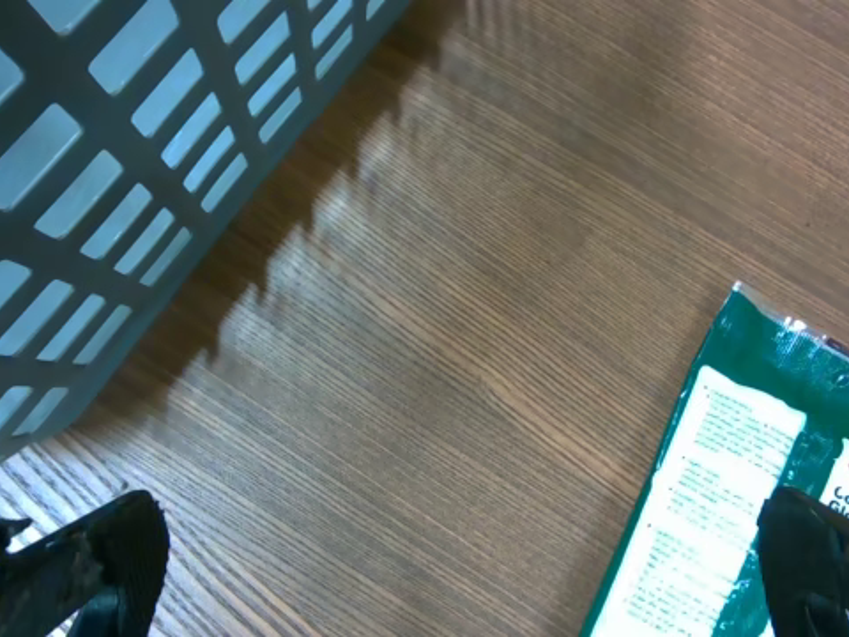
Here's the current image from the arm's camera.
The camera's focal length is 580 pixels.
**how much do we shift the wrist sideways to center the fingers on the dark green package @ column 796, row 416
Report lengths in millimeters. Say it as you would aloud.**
Right: one hundred fifty-four millimetres

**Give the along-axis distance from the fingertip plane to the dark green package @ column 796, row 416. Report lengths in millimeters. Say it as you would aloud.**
One hundred forty-nine millimetres

